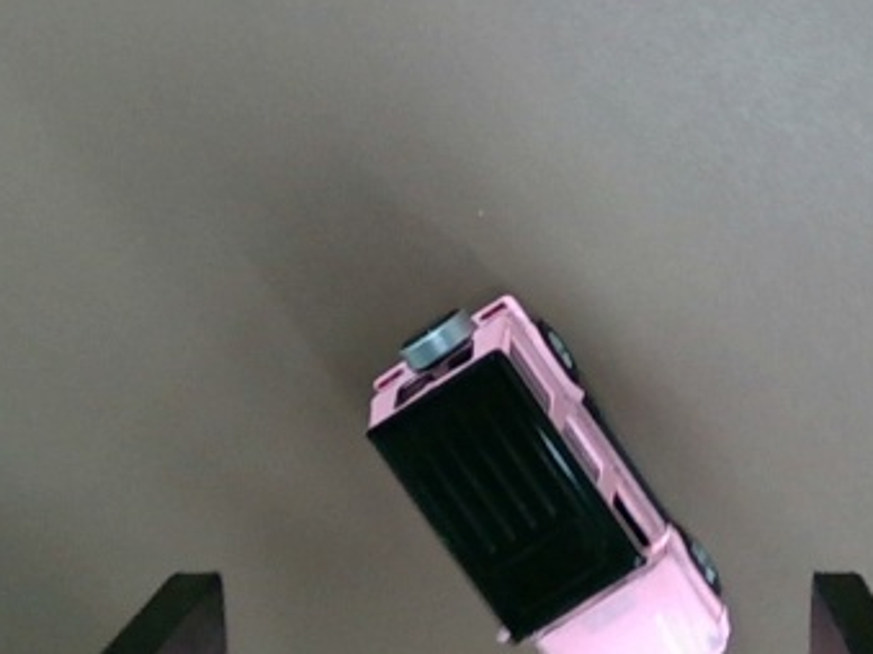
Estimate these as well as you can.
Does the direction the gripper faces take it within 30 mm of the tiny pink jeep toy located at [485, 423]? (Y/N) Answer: Y
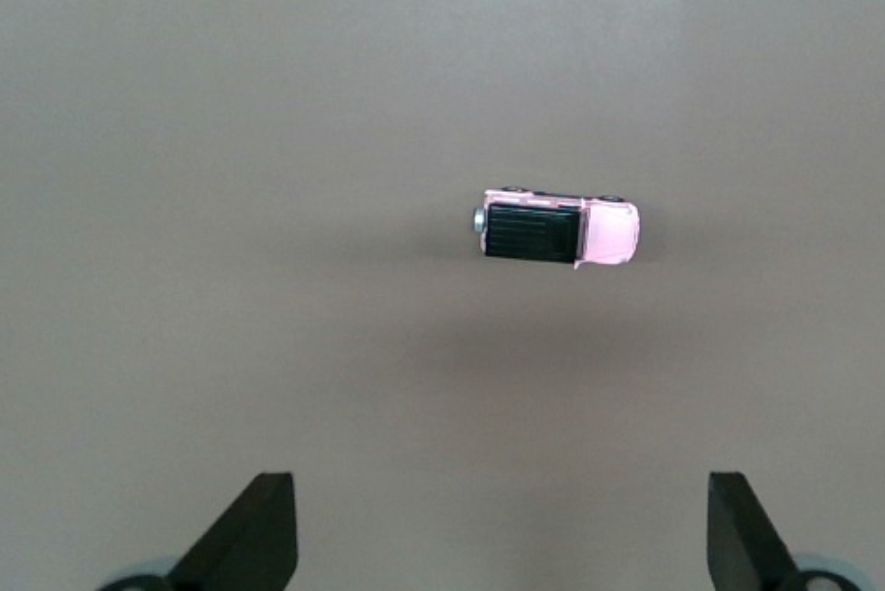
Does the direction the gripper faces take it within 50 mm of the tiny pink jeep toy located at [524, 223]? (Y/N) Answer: Y
